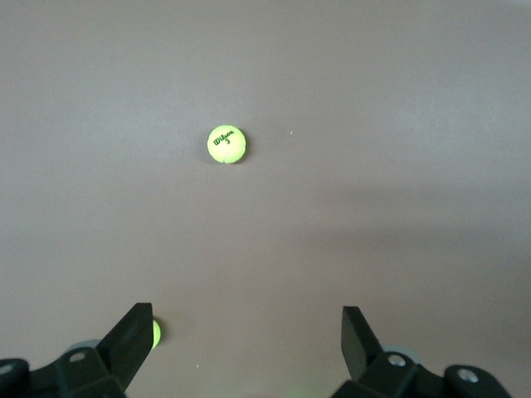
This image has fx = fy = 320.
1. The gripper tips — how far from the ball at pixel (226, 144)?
roughly 0.438 m
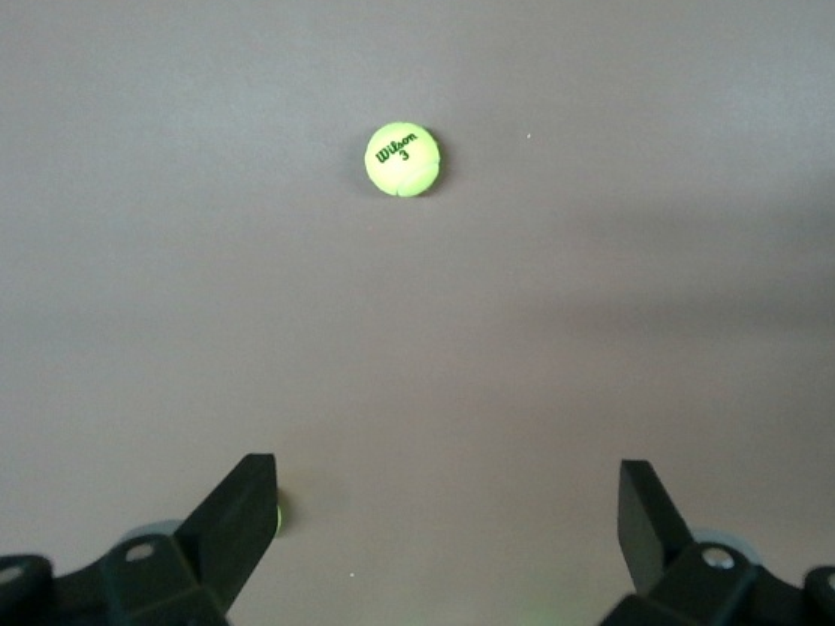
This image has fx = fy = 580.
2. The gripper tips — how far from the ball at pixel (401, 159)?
roughly 0.398 m
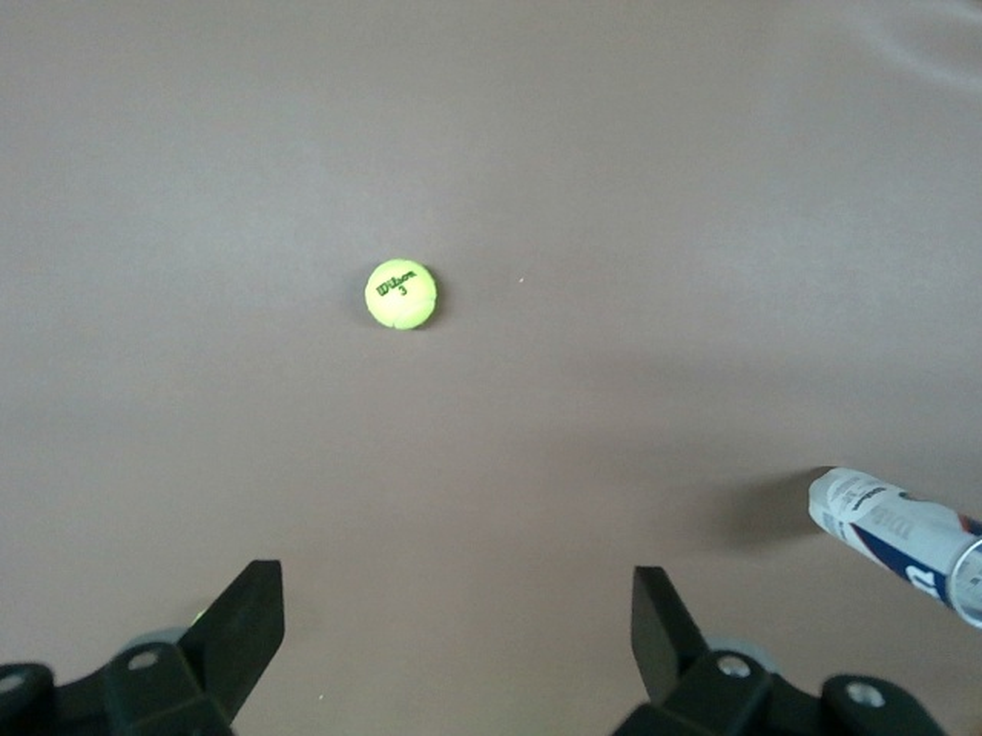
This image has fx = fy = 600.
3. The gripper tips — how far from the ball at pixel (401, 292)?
roughly 0.435 m
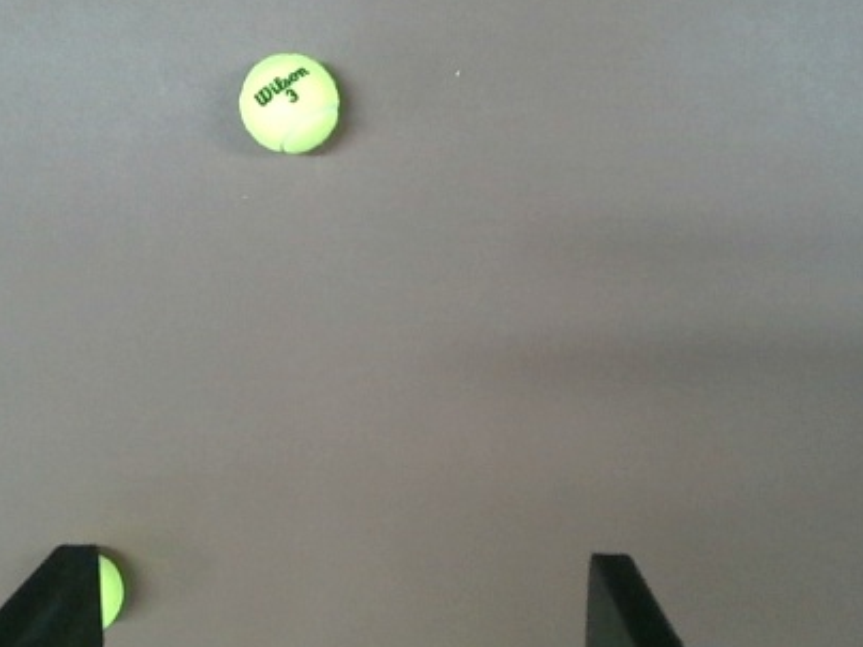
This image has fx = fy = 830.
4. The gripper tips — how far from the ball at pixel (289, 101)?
roughly 0.441 m
